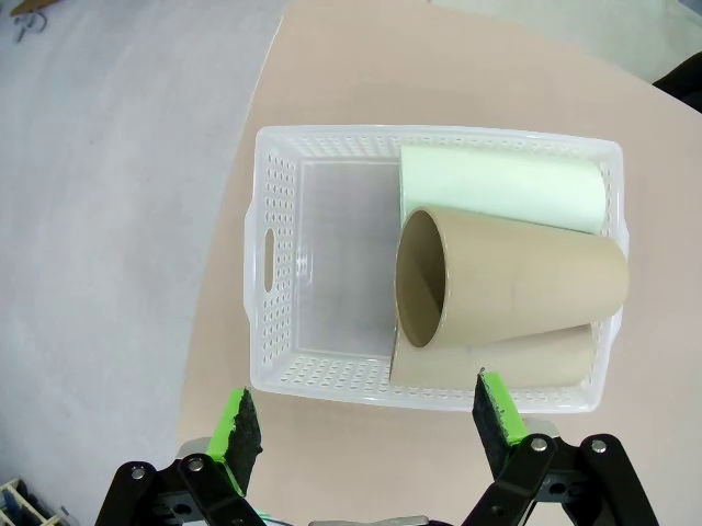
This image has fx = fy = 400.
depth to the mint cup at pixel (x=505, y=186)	25.8 centimetres
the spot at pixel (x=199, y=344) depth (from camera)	40.7 centimetres
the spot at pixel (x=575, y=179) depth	25.1 centimetres
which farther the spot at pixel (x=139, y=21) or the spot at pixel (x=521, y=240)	The spot at pixel (x=139, y=21)
